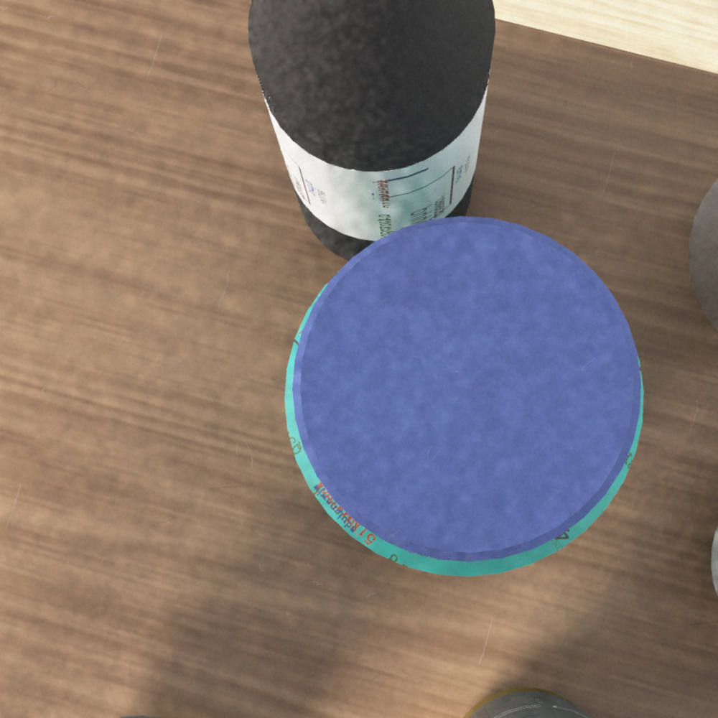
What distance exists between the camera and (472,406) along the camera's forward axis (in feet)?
1.022

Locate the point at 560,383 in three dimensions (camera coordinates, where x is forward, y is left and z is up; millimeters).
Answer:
(311, -46, -6)

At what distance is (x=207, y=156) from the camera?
18.48 inches

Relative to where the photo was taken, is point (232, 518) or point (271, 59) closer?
point (271, 59)

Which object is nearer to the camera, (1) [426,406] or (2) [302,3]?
(2) [302,3]

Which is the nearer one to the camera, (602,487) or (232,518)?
(602,487)

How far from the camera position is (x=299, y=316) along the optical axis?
46.0 centimetres

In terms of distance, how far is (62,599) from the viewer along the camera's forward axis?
0.449m

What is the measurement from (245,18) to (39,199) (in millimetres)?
96

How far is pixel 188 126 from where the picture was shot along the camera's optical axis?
1.546 feet

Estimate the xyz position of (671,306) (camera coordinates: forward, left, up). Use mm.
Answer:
(455, -105, 17)

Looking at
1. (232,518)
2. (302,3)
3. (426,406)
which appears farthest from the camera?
(232,518)

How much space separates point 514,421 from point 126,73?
0.232m

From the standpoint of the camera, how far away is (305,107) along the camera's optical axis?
12.58 inches

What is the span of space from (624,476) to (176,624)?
0.595ft

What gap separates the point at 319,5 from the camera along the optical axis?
287 mm

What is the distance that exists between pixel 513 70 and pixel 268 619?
204 millimetres

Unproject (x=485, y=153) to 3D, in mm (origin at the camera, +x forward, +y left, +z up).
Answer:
(465, -43, 70)

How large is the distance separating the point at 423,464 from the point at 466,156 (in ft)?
0.347

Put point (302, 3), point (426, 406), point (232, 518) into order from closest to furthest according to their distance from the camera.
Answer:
point (302, 3) < point (426, 406) < point (232, 518)

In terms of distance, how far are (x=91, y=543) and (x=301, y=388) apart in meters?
0.166

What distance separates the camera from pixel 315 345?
1.034 ft

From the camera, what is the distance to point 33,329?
46.3cm
